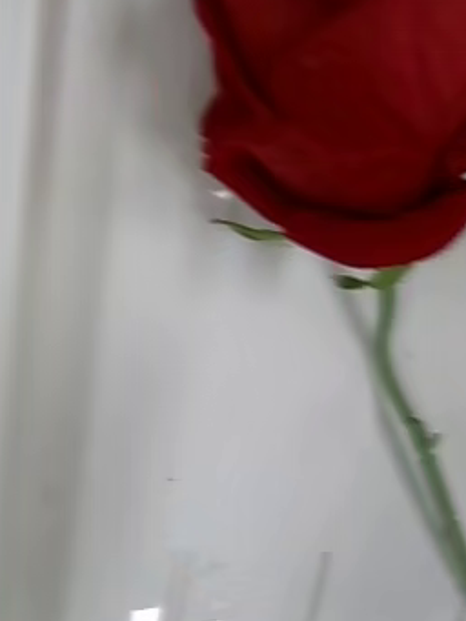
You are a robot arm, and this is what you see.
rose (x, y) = (374, 82)
